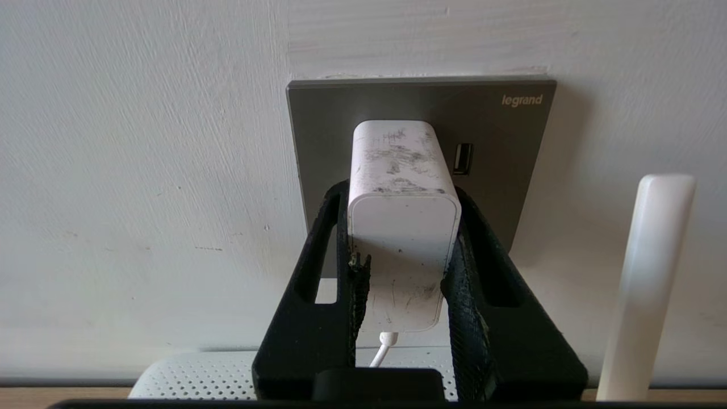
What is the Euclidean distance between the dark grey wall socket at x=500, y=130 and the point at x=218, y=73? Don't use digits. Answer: four inches
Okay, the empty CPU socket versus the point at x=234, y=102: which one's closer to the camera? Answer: can't see any empty CPU socket
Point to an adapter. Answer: x=403, y=227
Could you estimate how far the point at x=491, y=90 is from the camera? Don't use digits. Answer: five inches
